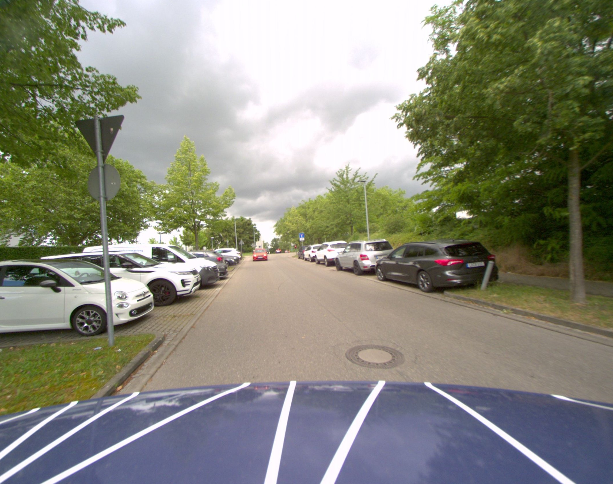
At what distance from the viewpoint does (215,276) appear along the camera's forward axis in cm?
1033

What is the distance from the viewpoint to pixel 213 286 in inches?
391

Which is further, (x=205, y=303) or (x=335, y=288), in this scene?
(x=335, y=288)

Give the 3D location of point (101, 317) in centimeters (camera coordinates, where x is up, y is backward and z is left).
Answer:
(-116, -382, 315)

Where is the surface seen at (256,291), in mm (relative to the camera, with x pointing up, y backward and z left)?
(-1930, -10069, 1966)

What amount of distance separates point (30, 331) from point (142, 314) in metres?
1.76

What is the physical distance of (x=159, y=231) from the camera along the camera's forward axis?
1616cm

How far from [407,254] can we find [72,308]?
28.8 ft

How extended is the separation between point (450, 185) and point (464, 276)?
2378 millimetres

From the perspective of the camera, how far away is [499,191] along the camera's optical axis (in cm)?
870

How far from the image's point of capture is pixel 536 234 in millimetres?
10153

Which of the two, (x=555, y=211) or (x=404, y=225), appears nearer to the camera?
(x=555, y=211)

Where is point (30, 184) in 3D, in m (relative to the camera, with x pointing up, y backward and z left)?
(4.40, -19.31, 21.31)

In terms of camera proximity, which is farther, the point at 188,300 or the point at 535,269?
the point at 535,269

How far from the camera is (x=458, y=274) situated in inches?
274

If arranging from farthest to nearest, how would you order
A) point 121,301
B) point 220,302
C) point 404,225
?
point 404,225 > point 220,302 > point 121,301

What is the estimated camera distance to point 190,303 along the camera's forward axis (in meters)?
8.02

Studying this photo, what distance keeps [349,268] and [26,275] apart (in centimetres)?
1165

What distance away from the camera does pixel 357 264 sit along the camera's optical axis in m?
12.5

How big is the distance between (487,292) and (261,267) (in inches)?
673

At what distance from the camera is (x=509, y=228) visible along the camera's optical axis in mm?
9350

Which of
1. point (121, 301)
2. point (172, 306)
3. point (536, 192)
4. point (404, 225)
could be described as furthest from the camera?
point (404, 225)

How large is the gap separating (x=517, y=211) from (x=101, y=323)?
45.1ft
